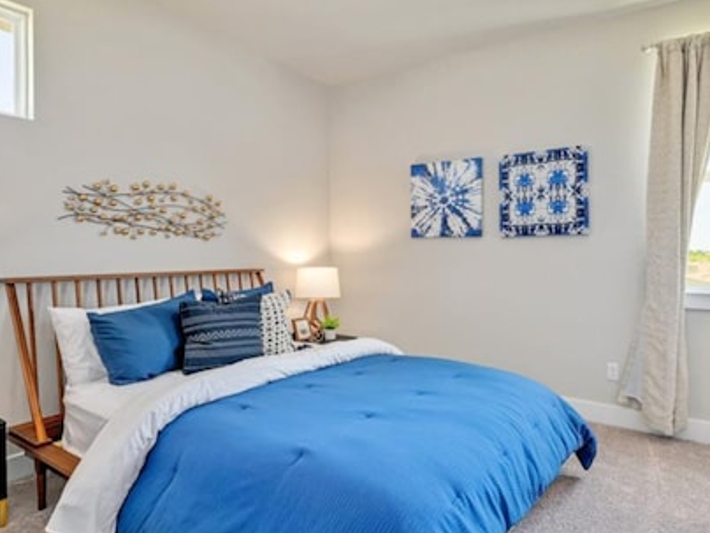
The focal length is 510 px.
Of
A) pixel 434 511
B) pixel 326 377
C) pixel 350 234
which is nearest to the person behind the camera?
pixel 434 511

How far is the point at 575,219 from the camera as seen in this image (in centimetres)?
352

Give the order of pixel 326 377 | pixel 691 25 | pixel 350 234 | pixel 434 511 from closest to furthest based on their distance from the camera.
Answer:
1. pixel 434 511
2. pixel 326 377
3. pixel 691 25
4. pixel 350 234

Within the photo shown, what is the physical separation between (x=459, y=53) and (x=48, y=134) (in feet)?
9.68

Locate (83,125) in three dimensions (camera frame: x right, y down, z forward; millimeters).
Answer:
(-1596, -833, 3012)

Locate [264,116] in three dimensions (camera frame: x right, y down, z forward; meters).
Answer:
(-0.74, -1.24, 4.19)

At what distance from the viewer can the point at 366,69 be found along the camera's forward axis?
4.36m

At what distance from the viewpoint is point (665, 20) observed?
3166 mm

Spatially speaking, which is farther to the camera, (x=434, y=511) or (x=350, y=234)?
(x=350, y=234)

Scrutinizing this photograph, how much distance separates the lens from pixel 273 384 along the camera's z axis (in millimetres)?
2382

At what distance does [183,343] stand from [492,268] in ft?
7.62

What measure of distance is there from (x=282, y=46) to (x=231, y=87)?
514 mm

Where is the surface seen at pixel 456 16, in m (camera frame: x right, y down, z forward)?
(0.69, -1.69, 3.37)

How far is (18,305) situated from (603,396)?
361 centimetres

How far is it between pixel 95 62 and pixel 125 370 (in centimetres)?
186

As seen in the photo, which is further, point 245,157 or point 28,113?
point 245,157

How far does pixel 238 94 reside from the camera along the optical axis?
3.95 metres

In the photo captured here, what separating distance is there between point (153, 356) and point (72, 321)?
475 millimetres

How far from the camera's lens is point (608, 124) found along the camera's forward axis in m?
3.38

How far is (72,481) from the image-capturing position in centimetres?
191

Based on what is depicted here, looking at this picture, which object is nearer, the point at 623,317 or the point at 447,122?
the point at 623,317

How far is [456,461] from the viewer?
165 centimetres

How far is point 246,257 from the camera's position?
4.07 meters
